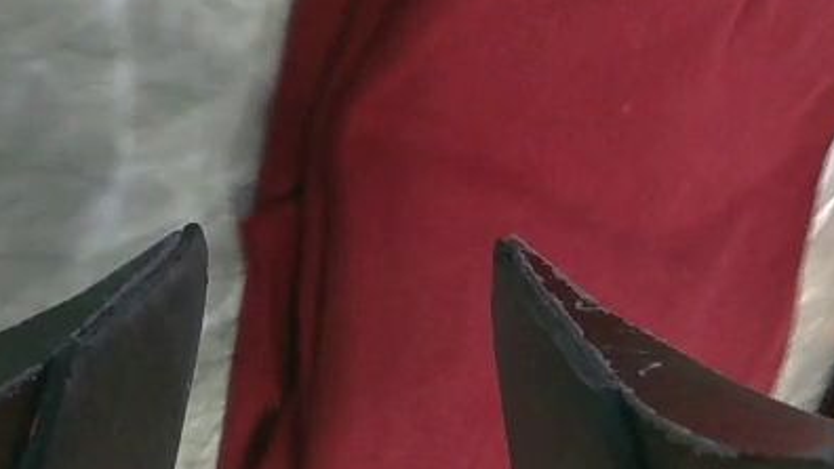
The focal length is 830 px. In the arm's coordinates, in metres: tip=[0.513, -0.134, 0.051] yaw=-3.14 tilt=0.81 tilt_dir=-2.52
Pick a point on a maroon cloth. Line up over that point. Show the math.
Maroon cloth: pixel (563, 43)
Spot straight below the gripper: (243, 180)
Gap right in the picture ~ 0.075 m
Gap up in the picture ~ 0.021 m
Picture right, in the arm's axes = (cos(yaw), sin(yaw)) = (cos(-3.14), sin(-3.14)) = (-1.000, -0.002)
Picture up, in the arm's axes = (-sin(yaw), cos(yaw)) = (0.002, -1.000)
Move = gap right * picture right + gap up * picture up = 0.075 * (-1.000, -0.002) + 0.021 * (0.002, -1.000) = (-0.075, -0.021) m
New position = tip + move = (0.513, -0.134) + (-0.075, -0.021) = (0.438, -0.155) m
Distance to move = sqrt((-0.075)**2 + (-0.021)**2) = 0.078 m
Lined up already (within 0.02 m)? 0.078 >= 0.02, so no
